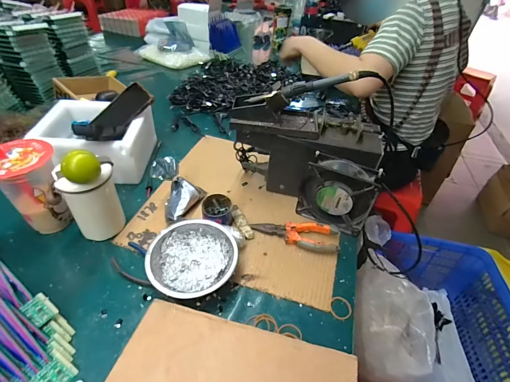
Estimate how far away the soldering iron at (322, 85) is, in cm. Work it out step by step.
Edges: (247, 100), (377, 73)
True size across the line of sight ≈ 21.0 cm
Size in pixels = √((377 - 247)² + (100 - 73)²) = 133 px
Focal length ≈ 290 px
Depth = focal length · true size / size in pixels = 290 · 21.0 / 133 = 45.8 cm
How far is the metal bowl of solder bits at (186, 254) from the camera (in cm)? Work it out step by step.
Edges: (145, 257), (239, 257)
True size across the line of sight ≈ 14.1 cm
Size in pixels = 239 - 145 = 94 px
Depth = focal length · true size / size in pixels = 290 · 14.1 / 94 = 43.5 cm
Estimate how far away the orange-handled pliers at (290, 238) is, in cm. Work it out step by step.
Edges: (250, 227), (338, 245)
True size across the line of sight ≈ 15.2 cm
Size in pixels = √((338 - 250)² + (245 - 227)²) = 90 px
Depth = focal length · true size / size in pixels = 290 · 15.2 / 90 = 49.0 cm
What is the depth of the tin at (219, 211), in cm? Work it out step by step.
Edges: (201, 207), (232, 207)
True size across the line of sight ≈ 5.4 cm
Size in pixels = 232 - 201 = 31 px
Depth = focal length · true size / size in pixels = 290 · 5.4 / 31 = 50.5 cm
